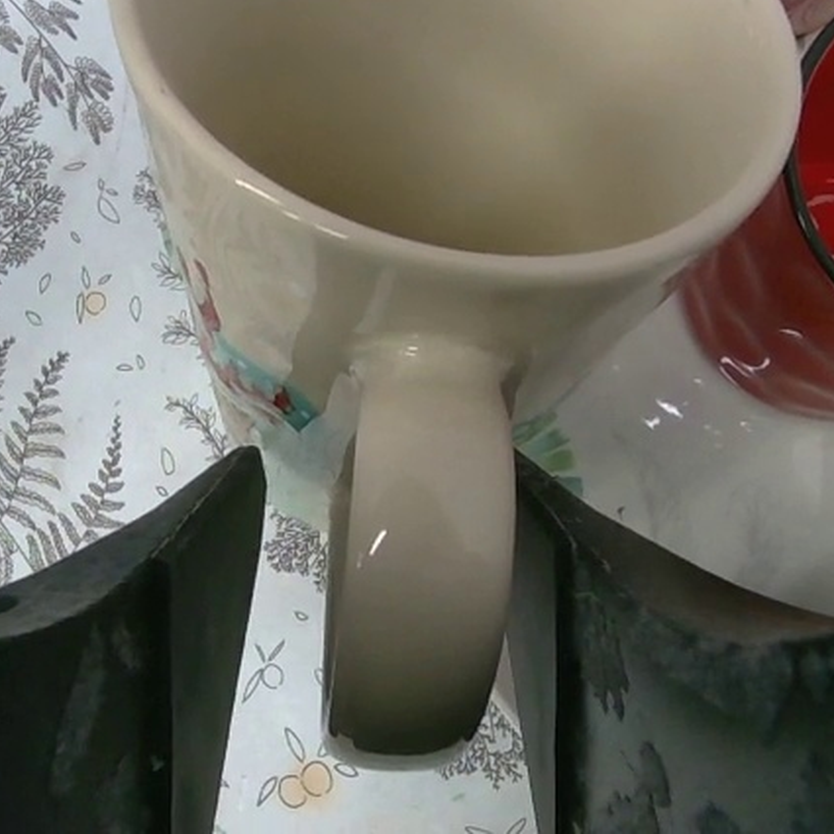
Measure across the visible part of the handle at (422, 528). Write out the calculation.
True span ≈ 4.9 cm
Opposite edges: (410, 765), (432, 340)
Span in pixels = sqrt((432 - 410)^2 + (765 - 340)^2) = 426 px
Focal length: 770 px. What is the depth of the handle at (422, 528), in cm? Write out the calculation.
Depth = focal length * true span / span in pixels = 770 * 4.9 / 426 = 8.9 cm
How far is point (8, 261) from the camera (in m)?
0.258
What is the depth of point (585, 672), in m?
0.081
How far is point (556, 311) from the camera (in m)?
0.084
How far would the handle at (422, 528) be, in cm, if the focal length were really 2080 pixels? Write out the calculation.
Depth = focal length * true span / span in pixels = 2080 * 4.9 / 426 = 23.9 cm
